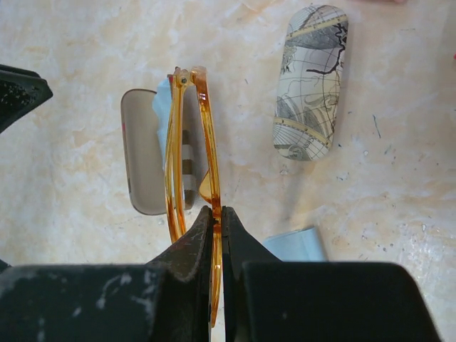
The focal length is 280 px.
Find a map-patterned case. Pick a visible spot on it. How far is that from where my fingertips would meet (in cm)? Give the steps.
Where the fingertips would meet: at (220, 211), depth ≈ 14.9 cm
Map-patterned case: at (312, 60), depth ≈ 26.8 cm
Ahead = object depth − fingertip depth = 26.8 − 14.9 = 11.9 cm
Right of the fingertips ≈ 8.5 cm
Down from the fingertips ≈ -12.9 cm
Total distance = √(ahead² + right² + down²) = √(11.9² + 8.5² + (-12.9)²) = 19.5 cm
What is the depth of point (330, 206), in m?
0.29
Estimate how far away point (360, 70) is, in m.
0.29
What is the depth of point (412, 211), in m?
0.26
